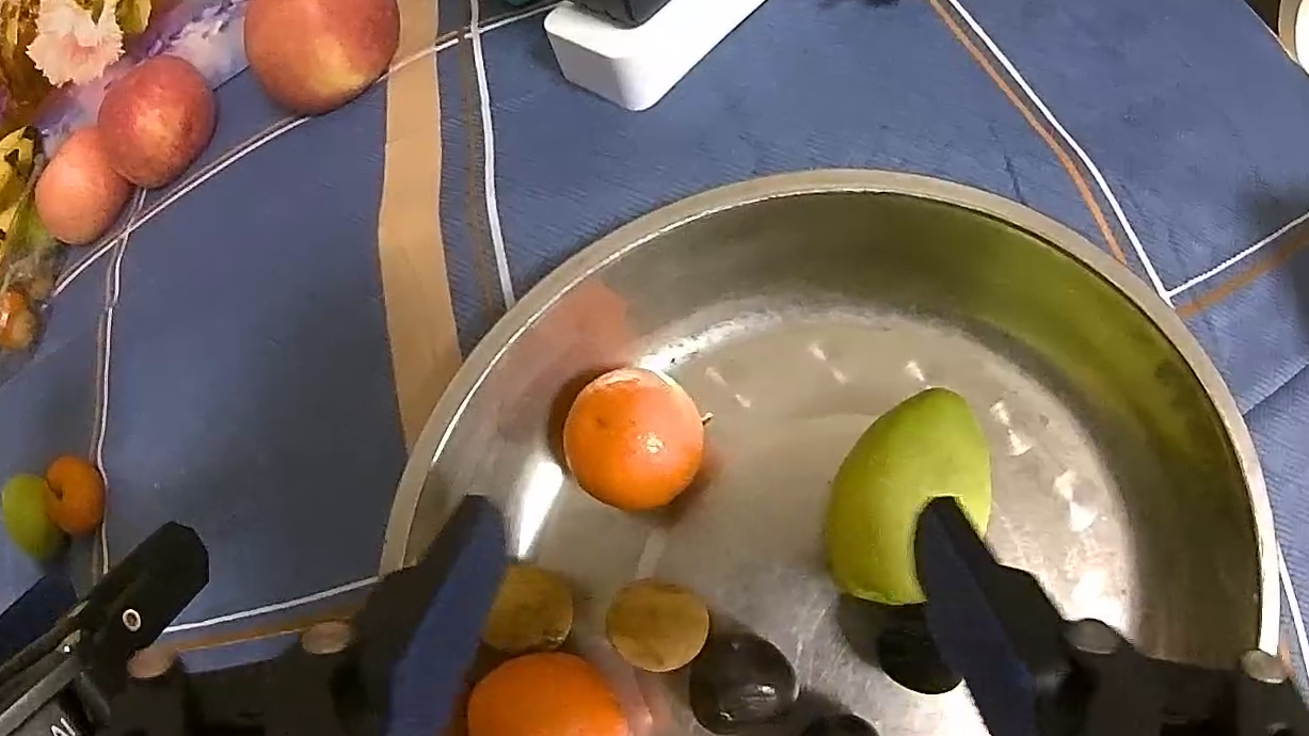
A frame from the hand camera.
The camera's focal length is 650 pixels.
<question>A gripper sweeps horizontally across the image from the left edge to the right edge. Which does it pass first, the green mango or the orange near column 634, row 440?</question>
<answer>the orange</answer>
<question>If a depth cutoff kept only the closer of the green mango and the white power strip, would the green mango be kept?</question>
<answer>yes</answer>
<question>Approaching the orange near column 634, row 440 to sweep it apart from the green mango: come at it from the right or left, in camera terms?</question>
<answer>right</answer>
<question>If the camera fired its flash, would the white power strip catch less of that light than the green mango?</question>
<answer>yes</answer>
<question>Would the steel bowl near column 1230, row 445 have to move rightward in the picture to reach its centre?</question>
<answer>no</answer>
